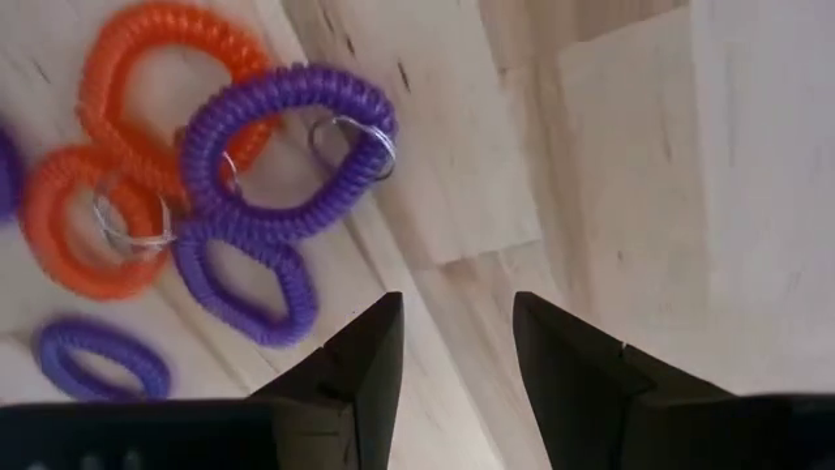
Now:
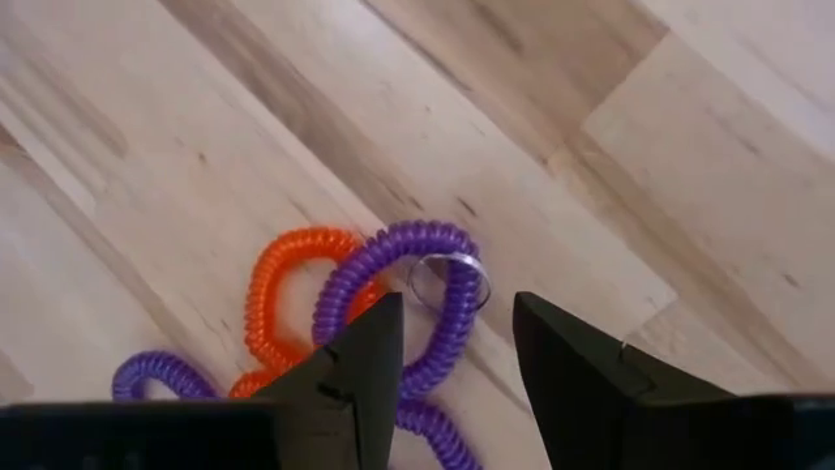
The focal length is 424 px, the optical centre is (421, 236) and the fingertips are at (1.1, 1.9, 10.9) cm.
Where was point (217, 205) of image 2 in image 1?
out of view
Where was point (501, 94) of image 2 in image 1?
out of view
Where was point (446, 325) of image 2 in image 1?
[335, 190]
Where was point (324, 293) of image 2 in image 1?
[206, 110]
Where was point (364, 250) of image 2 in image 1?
[271, 78]
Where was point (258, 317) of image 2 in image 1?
[101, 93]
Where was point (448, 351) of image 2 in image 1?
[327, 213]
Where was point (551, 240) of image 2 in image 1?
[469, 149]
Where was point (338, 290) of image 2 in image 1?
[226, 115]
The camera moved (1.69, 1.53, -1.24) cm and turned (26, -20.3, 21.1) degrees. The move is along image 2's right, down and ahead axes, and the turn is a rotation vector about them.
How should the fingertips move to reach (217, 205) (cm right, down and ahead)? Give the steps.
Match in image 1: out of view, so can't triangulate
Depth by eye ≈ 15.2 cm
Right of the camera = (x − centre x) × depth ÷ focal length = (217 − 421) × 15.2 ÷ 424 = -7.3 cm
Down from the camera = (y − centre y) × depth ÷ focal length = (205 − 236) × 15.2 ÷ 424 = -1.1 cm
Offset = (right, down, depth) − fingertips = (-7.3, -1.1, 15.2) − (1.1, 1.9, 10.9) = (-8.4, -3.0, 4.3) cm
If I closed now, would that point be between the fingertips? no
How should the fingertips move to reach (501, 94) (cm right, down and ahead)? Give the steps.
Match in image 1: out of view, so can't triangulate
Depth by eye ≈ 12.1 cm
Right of the camera = (x − centre x) × depth ÷ focal length = (501 − 421) × 12.1 ÷ 424 = 2.3 cm
Down from the camera = (y − centre y) × depth ÷ focal length = (94 − 236) × 12.1 ÷ 424 = -4.1 cm
Offset = (right, down, depth) − fingertips = (2.3, -4.1, 12.1) − (1.1, 1.9, 10.9) = (1.2, -6.0, 1.2) cm
If I closed now, would that point be between the fingertips? no
